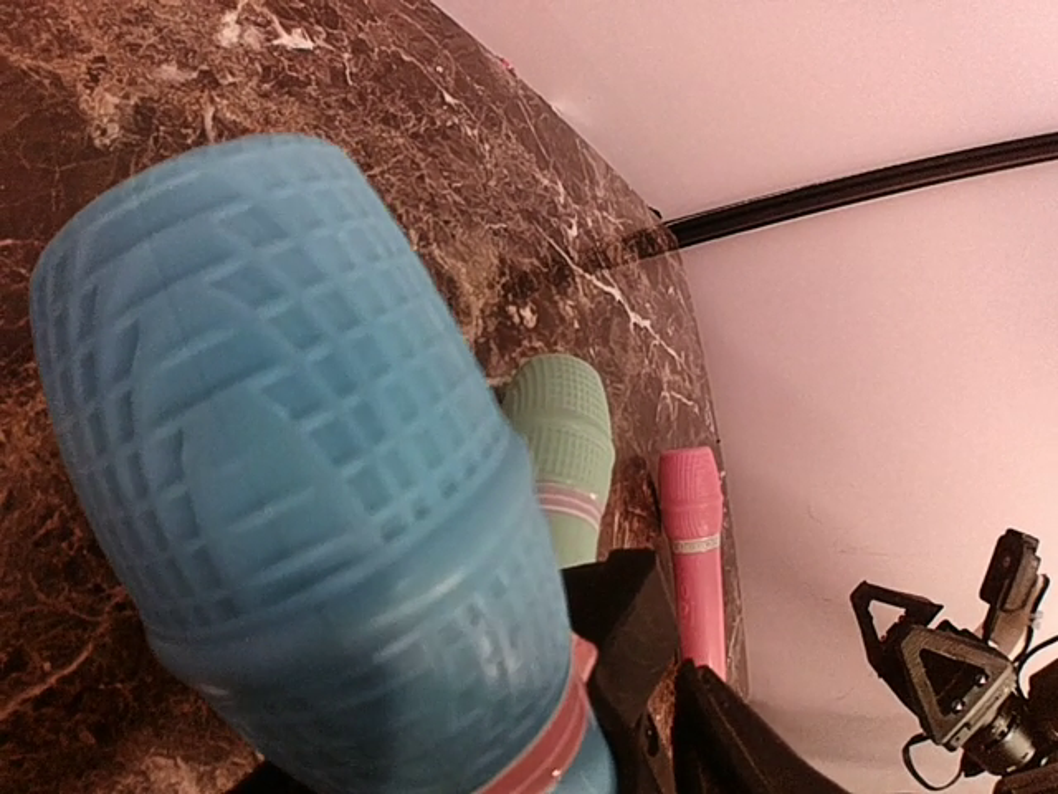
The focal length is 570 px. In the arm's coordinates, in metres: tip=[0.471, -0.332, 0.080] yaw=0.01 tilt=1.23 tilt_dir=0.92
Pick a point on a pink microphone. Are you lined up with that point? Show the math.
Pink microphone: pixel (688, 475)
Where the gripper would land if lowered straight down: (307, 676)
Error right in the image ≈ 0.266 m
Error up in the image ≈ 0.111 m
Image right, in the arm's axes = (cos(yaw), sin(yaw)) = (cos(0.01), sin(0.01)) = (1.000, 0.010)
Image up, in the arm's axes = (-sin(yaw), cos(yaw)) = (-0.010, 1.000)
Move = error right × image right + error up × image up = 0.266 × (1.000, 0.010) + 0.111 × (-0.010, 1.000) = (0.265, 0.114) m
New position = tip + move = (0.471, -0.332) + (0.265, 0.114) = (0.736, -0.218) m
Distance to move = √(0.265² + 0.114²) = 0.288 m
Lined up (within 0.02 m)? 0.288 ≥ 0.02, so no
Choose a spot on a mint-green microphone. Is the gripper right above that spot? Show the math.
Mint-green microphone: pixel (556, 406)
Where the gripper would land if lowered straight down: (307, 676)
Error right in the image ≈ 0.067 m
Error up in the image ≈ 0.088 m
Image right, in the arm's axes = (cos(yaw), sin(yaw)) = (cos(0.01), sin(0.01)) = (1.000, 0.010)
Image up, in the arm's axes = (-sin(yaw), cos(yaw)) = (-0.010, 1.000)
Move = error right × image right + error up × image up = 0.067 × (1.000, 0.010) + 0.088 × (-0.010, 1.000) = (0.066, 0.089) m
New position = tip + move = (0.471, -0.332) + (0.066, 0.089) = (0.537, -0.243) m
Distance to move = √(0.066² + 0.089²) = 0.111 m
Lined up (within 0.02 m)? 0.111 ≥ 0.02, so no
